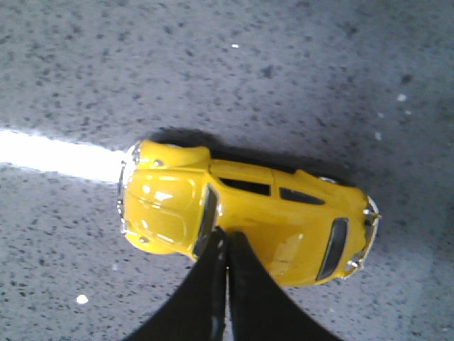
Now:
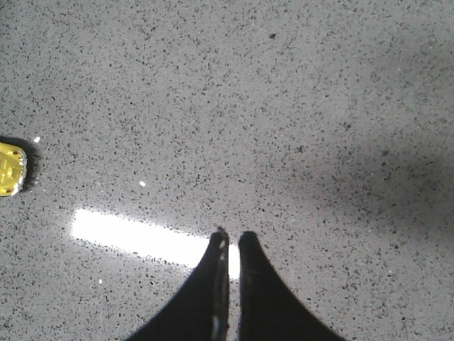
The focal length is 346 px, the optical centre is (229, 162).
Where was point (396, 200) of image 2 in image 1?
[412, 157]
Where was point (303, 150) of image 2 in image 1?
[272, 74]
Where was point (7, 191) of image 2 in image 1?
out of view
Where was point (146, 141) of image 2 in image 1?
out of view
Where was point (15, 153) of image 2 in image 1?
out of view
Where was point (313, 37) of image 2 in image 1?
out of view
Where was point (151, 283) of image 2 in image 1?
[23, 296]
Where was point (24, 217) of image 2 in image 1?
out of view
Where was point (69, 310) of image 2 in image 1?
out of view
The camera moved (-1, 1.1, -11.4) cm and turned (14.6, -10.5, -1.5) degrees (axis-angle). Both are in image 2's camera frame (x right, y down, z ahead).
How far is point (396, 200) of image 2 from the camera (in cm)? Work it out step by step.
Same point in image 1: (412, 157)
Lens distortion: small
Without the rotation = (412, 157) rotated by (-14.6, 10.5, 1.5) degrees = (510, 259)
Shift in x = 510 - 396 = 114 px
Pixels from centre = 510 - 229 = 281 px
Depth = (focal length × move right - pixels from centre × move ahead) / shift = (346 × (-1) - 281 × (-11.4)) / 114 = (-346 - (-3203.4)) / 114 = 2857.4 / 114 = 25.1 cm
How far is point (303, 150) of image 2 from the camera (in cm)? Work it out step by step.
Same point in image 1: (272, 74)
Lens distortion: small
Without the rotation = (272, 74) rotated by (-14.6, 10.5, 1.5) degrees = (338, 165)
Shift in x = 338 - 303 = 35 px
Pixels from centre = 338 - 229 = 109 px
Depth = (focal length × move right - pixels from centre × move ahead) / shift = (346 × (-1) - 109 × (-11.4)) / 35 = (-346 - (-1242.6)) / 35 = 896.6 / 35 = 25.6 cm
